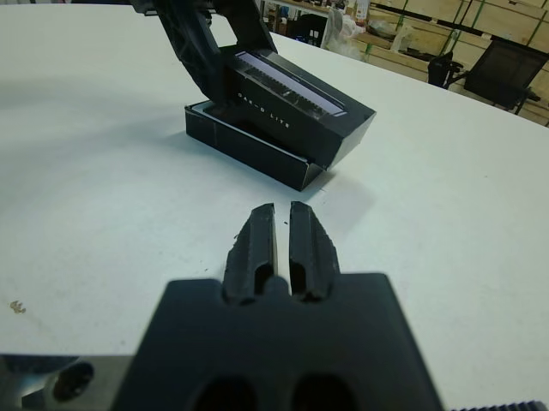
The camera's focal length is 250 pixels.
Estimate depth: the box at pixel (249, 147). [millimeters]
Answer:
176 mm
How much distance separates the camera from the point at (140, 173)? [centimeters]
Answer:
15.5 cm
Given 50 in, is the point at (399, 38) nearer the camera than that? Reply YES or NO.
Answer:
NO
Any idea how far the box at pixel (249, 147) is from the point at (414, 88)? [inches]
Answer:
19.2 in
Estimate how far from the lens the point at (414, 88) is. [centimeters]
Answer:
50.8 cm
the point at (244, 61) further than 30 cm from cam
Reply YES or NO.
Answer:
NO
